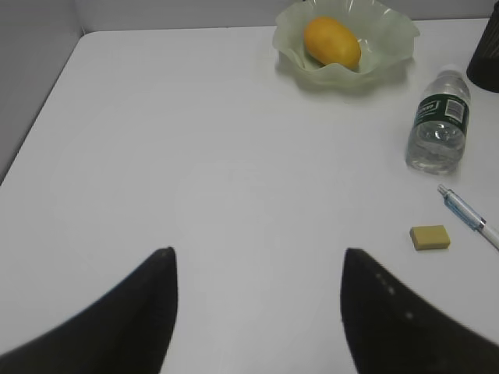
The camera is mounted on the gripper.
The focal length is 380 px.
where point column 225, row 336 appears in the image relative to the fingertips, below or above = below
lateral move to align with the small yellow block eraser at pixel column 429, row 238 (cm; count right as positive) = 17
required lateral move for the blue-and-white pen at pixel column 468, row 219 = right
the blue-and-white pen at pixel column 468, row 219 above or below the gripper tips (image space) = above
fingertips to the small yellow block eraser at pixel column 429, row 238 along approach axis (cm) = 24
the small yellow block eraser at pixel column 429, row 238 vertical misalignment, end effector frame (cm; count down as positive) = 12
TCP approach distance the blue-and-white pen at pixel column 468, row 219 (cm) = 26
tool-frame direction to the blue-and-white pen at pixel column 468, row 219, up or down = down
